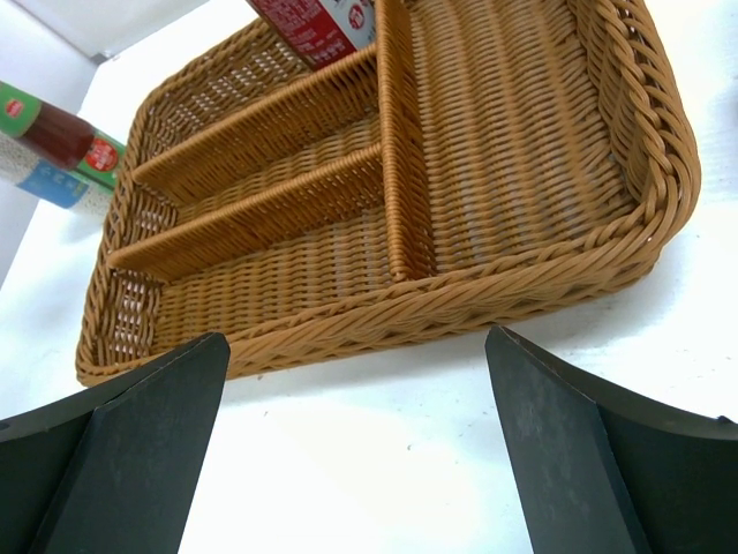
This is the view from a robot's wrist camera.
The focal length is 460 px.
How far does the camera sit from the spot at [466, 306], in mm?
196 mm

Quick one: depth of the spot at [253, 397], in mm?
314 mm

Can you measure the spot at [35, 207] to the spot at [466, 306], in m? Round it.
0.79 m

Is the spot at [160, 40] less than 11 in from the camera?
No

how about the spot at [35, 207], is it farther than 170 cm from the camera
No

